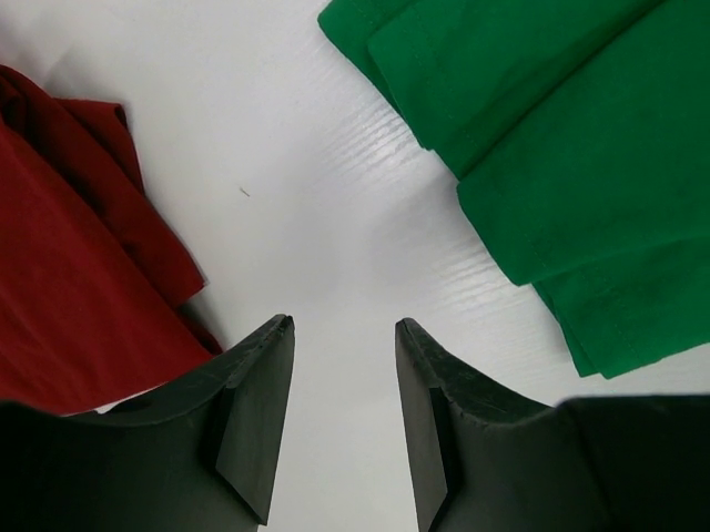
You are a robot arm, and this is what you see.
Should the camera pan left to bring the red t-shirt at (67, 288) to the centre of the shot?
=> yes
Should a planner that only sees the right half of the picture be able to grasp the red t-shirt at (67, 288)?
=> no
